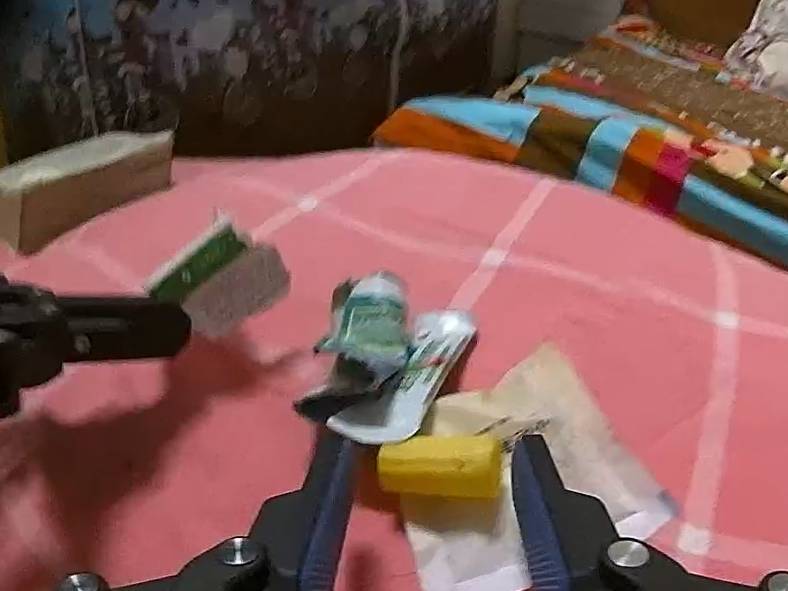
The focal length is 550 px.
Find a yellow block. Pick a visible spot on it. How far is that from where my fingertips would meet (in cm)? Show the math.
Where the fingertips would meet: pixel (428, 459), depth: about 12.9 cm
Yellow block: pixel (432, 466), depth: about 12.0 cm
Forward = object depth - fingertip depth = 12.0 - 12.9 = -0.9 cm
Right of the fingertips: about 0.1 cm
Down from the fingertips: about -0.1 cm
Total distance = sqrt(forward^2 + right^2 + down^2) = sqrt((-0.9)^2 + 0.1^2 + (-0.1)^2) = 0.9 cm
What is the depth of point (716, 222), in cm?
52.2
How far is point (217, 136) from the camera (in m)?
0.854
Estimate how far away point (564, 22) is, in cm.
181.4
